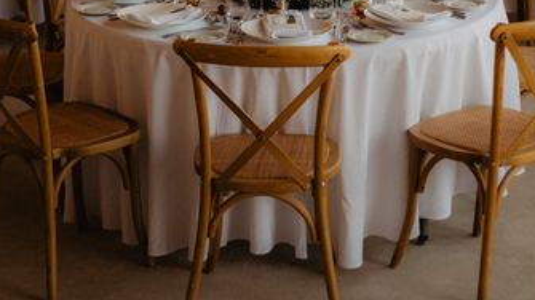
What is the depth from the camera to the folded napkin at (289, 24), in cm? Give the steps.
Edges: (262, 31), (311, 29)
True span across the line of sight ~ 15.2 cm
Apparent span = sqrt((311 - 262)**2 + (31 - 29)**2) = 49 px
Focal length ~ 1460 px
Distance = focal length * true span / apparent span = 1460 * 15.2 / 49 = 452.9 cm
